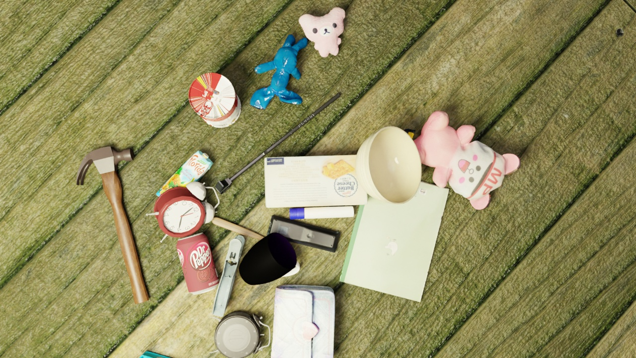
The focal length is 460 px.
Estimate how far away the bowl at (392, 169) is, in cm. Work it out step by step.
Opposite edges: (389, 126), (389, 202)
True size parallel to the image plane: about 15.1 cm
Apparent size = 202 - 126 = 76 px
Depth = focal length * true size / apparent size = 460 * 15.1 / 76 = 91.4 cm
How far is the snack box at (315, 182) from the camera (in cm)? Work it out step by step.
Opposite edges: (265, 197), (367, 195)
True size parallel to the image plane: about 21.2 cm
Apparent size = sqrt((367 - 265)^2 + (197 - 195)^2) = 102 px
Depth = focal length * true size / apparent size = 460 * 21.2 / 102 = 95.6 cm
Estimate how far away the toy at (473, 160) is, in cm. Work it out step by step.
Opposite edges: (421, 131), (501, 185)
True size parallel to the image plane: about 20.1 cm
Apparent size = sqrt((501 - 421)^2 + (185 - 131)^2) = 97 px
Depth = focal length * true size / apparent size = 460 * 20.1 / 97 = 95.3 cm
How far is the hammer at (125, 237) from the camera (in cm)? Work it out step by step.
Opposite edges: (118, 151), (135, 303)
True size parallel to the image plane: about 31.1 cm
Apparent size = sqrt((135 - 118)^2 + (303 - 151)^2) = 153 px
Depth = focal length * true size / apparent size = 460 * 31.1 / 153 = 93.5 cm
